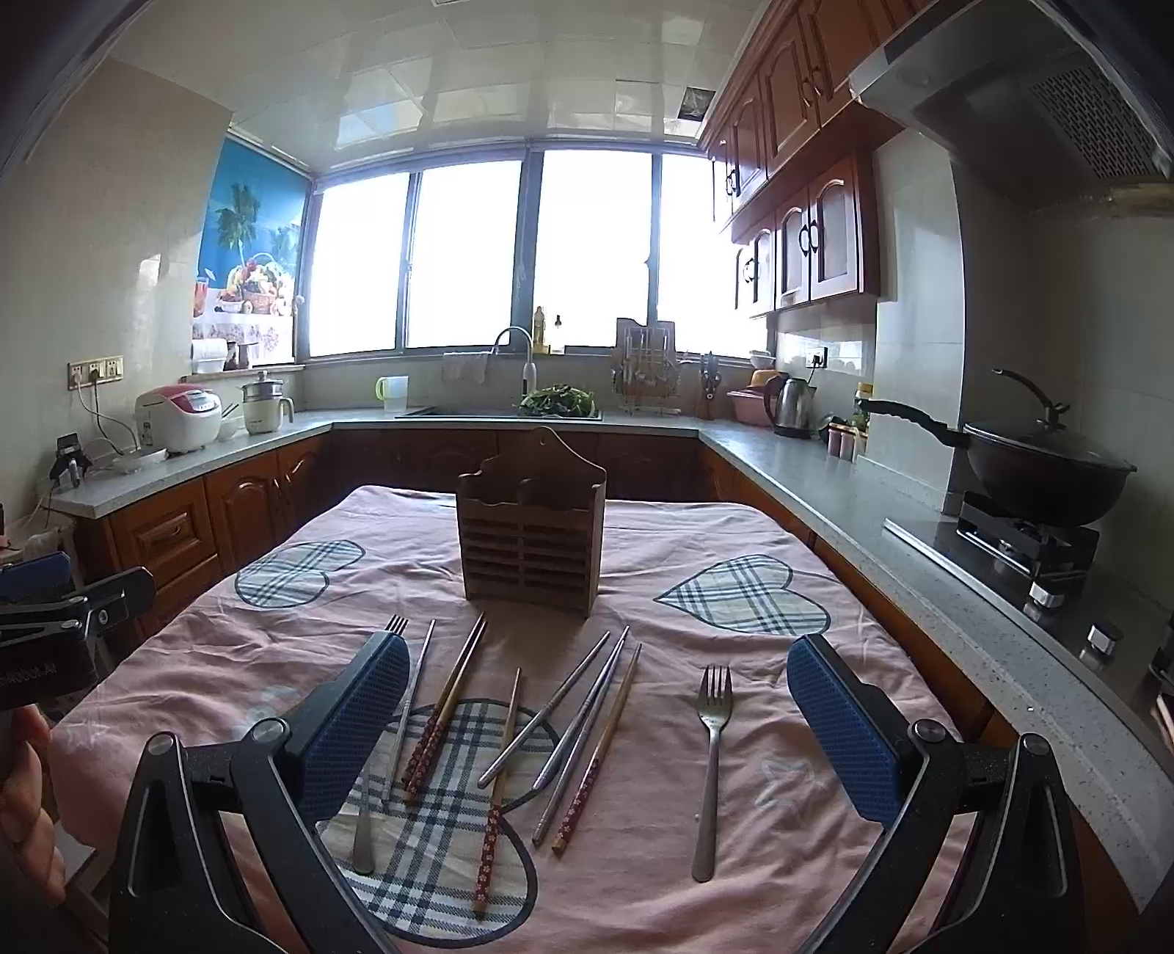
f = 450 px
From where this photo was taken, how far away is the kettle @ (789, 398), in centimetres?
154.3 cm
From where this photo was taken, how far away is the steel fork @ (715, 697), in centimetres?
33.2 cm
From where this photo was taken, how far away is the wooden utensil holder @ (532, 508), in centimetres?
43.9 cm
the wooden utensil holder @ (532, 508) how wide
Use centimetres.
15.1 cm
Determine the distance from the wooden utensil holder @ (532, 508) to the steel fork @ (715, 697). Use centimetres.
24.4 cm
